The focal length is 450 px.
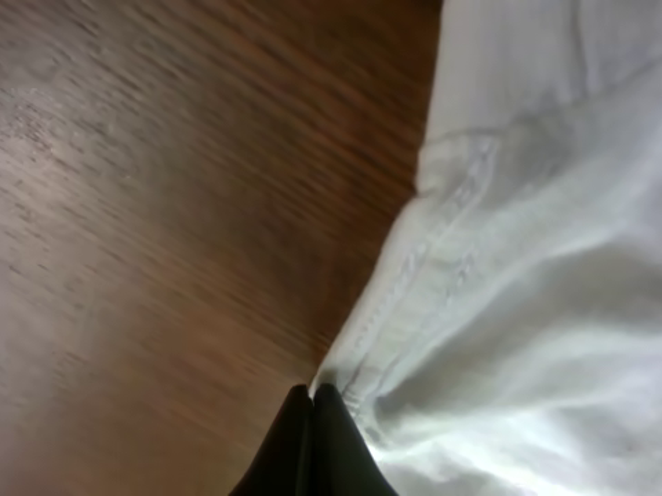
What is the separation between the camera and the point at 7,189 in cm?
9.2

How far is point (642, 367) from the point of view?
83mm

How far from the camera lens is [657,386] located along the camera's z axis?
0.278ft

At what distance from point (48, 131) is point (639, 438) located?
13.2 cm

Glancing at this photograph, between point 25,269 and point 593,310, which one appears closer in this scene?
point 593,310

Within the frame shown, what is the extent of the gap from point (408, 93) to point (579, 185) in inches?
1.15

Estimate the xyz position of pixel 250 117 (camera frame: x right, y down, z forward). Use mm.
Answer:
(-13, -22, 74)

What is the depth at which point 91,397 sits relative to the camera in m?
0.123

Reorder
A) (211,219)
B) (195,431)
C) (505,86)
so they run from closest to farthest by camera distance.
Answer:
1. (505,86)
2. (211,219)
3. (195,431)

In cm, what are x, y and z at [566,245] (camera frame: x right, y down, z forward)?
(3.9, 0.0, 7.4)

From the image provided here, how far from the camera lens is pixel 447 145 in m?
0.070

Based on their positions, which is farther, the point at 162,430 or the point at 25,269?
the point at 162,430

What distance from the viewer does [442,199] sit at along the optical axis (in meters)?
0.074

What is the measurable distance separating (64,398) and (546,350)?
0.416 ft

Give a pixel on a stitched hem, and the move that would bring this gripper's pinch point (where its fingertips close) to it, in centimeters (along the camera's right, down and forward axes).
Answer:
(429, 276), offset (2.1, -2.9, -1.5)

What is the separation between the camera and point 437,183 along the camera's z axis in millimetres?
73

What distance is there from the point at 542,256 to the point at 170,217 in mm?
69

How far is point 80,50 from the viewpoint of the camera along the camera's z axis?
0.243 ft
